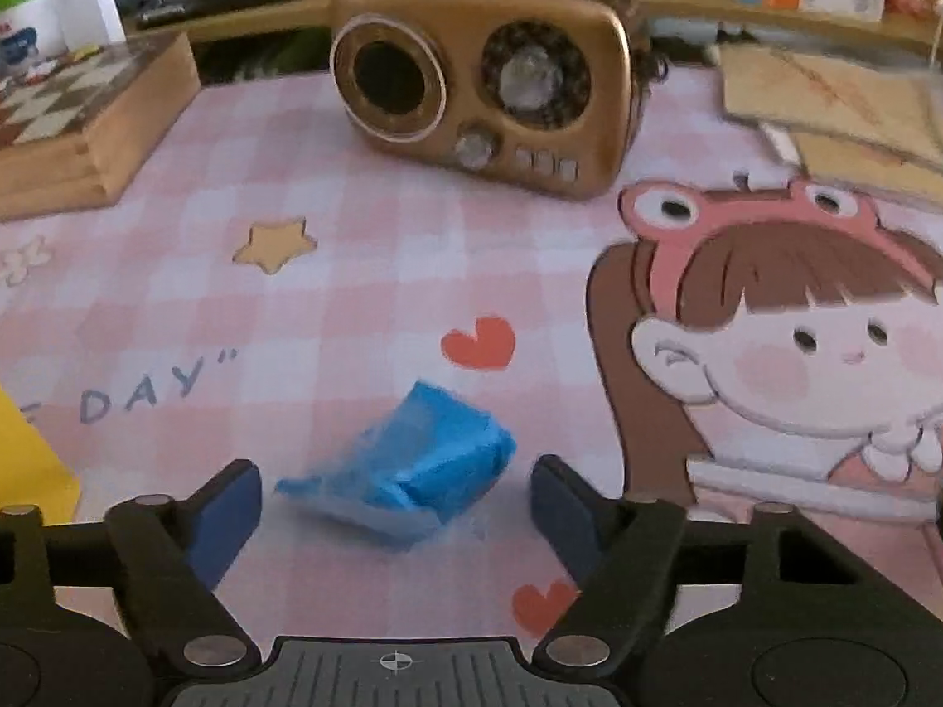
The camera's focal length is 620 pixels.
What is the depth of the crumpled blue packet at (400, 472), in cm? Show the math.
Actual size ≈ 3.0 cm
Opposite edges: (370, 429), (440, 529)
Apparent size = √((440 - 370)² + (529 - 429)²) = 122 px
Depth = focal length · actual size / apparent size = 620 · 3.0 / 122 = 15.2 cm
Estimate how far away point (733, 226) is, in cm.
23.4
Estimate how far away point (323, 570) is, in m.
0.152
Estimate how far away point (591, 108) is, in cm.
21.8
